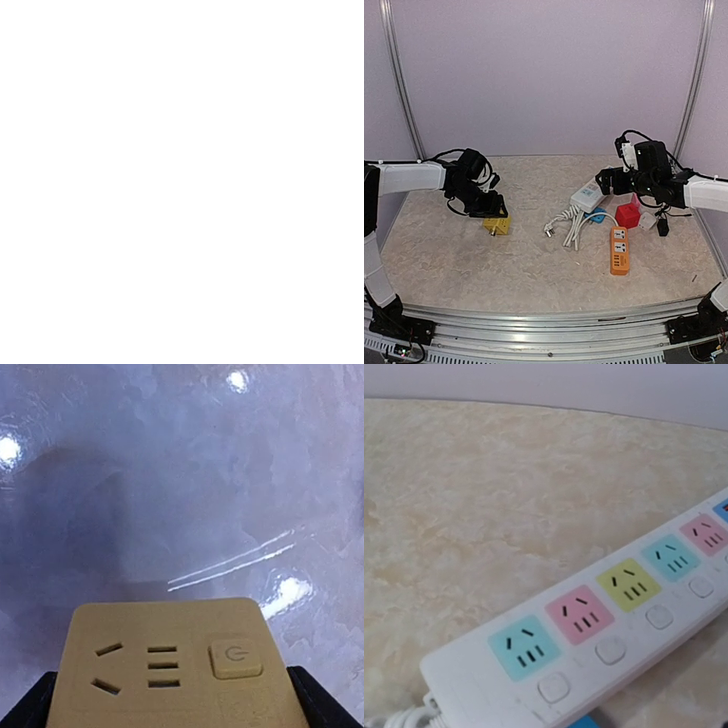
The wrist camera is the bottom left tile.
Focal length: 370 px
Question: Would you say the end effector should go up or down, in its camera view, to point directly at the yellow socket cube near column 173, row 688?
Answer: Up

